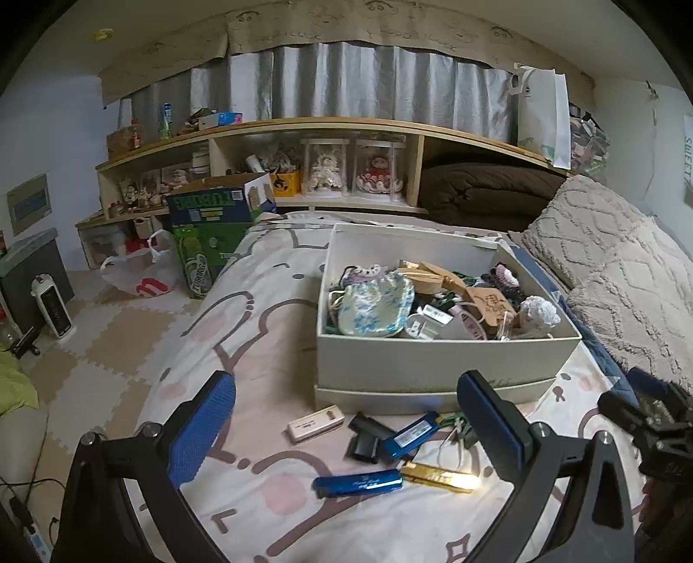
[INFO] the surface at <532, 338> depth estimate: 0.25 metres
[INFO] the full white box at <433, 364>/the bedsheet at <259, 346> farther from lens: The bedsheet
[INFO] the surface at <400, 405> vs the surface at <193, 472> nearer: The surface at <193, 472>
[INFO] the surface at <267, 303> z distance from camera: 0.42 metres
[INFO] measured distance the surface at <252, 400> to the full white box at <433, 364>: 0.20 metres
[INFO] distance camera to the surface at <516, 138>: 0.84 metres
